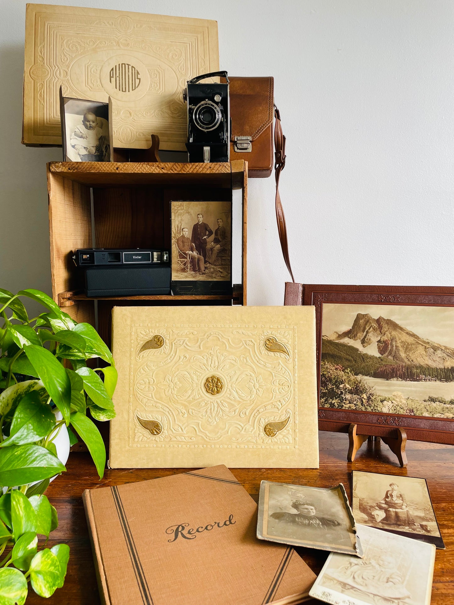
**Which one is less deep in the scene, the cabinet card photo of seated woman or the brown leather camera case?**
the cabinet card photo of seated woman

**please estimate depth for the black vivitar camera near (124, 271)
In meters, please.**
0.851 m

